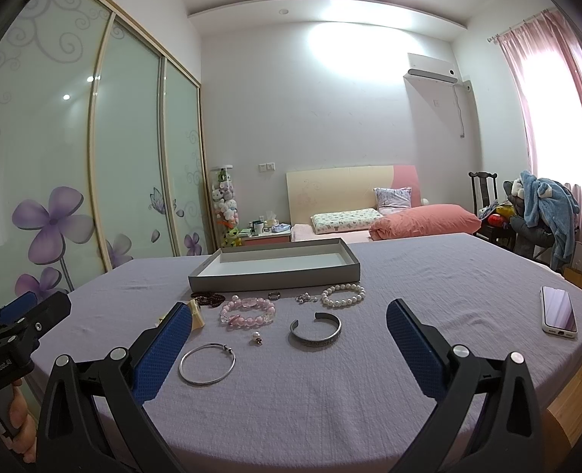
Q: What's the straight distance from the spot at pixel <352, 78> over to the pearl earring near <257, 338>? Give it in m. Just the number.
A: 2.82
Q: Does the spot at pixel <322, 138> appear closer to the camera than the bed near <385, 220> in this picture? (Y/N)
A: N
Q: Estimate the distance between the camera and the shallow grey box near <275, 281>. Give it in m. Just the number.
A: 0.41
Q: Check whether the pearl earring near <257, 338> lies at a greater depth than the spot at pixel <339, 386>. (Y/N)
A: Y
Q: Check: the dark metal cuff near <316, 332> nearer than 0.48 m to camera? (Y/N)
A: Y
